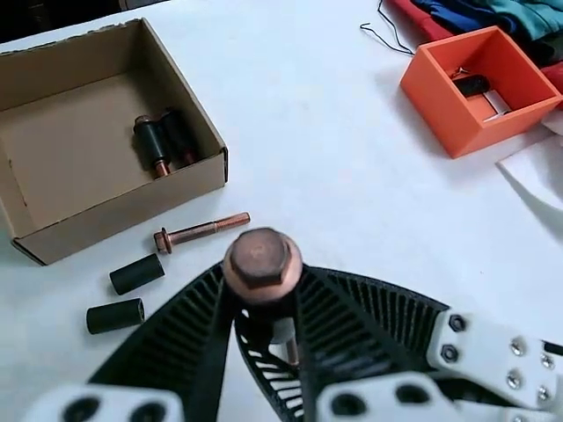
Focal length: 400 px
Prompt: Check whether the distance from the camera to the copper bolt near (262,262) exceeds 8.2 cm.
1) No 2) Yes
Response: 2)

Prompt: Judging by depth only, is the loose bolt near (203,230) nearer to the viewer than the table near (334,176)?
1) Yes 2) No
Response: 1)

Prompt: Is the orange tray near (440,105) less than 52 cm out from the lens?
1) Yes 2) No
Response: 1)

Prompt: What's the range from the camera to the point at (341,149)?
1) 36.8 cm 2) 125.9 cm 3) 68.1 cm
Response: 1)

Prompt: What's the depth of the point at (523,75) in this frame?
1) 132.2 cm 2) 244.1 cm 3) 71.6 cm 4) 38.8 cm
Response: 4)

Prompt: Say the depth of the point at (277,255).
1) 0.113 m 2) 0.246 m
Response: 1)

